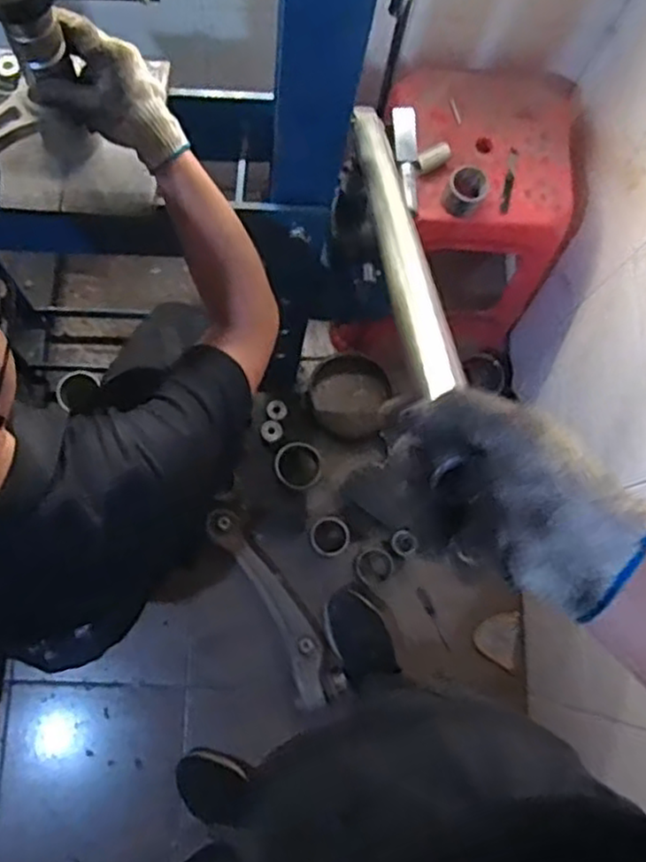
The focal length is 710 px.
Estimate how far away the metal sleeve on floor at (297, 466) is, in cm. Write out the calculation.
Edges: (297, 441), (297, 491)
Actual size: about 9.3 cm
Apparent size = 491 - 441 = 50 px
Distance from the camera = focal length * actual size / apparent size = 710 * 9.3 / 50 = 132.1 cm
